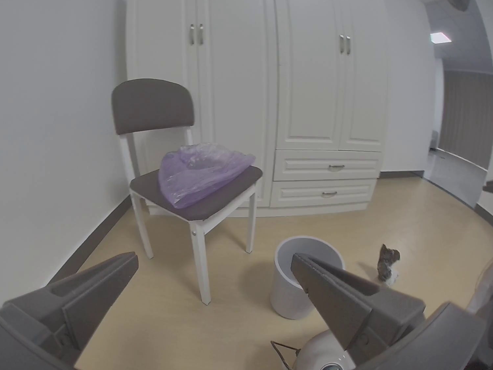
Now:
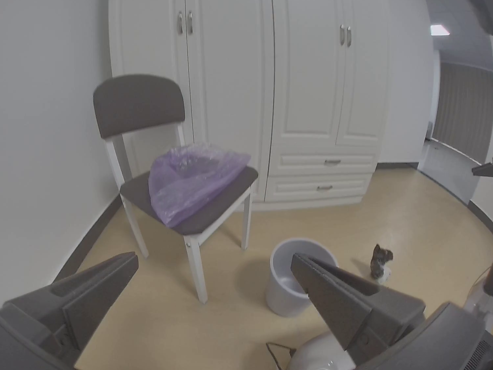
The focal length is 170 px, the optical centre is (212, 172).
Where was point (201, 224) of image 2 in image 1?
[207, 210]
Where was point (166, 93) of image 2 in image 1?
[177, 95]
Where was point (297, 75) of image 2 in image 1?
[299, 83]
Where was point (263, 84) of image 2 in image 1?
[267, 92]
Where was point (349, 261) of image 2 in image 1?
[355, 264]
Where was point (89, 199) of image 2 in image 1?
[97, 198]
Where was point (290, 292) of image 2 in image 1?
[296, 286]
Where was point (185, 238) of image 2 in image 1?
[191, 225]
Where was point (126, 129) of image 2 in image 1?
[139, 129]
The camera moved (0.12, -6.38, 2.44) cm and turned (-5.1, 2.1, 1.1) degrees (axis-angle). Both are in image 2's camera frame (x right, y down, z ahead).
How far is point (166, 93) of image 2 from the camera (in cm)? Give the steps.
In image 1: (177, 95)
Lens distortion: too large to triangulate
Estimated depth ~ 64.8 cm
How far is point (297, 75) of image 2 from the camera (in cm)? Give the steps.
In image 1: (299, 83)
Lens distortion: too large to triangulate
Estimated depth ~ 69.5 cm
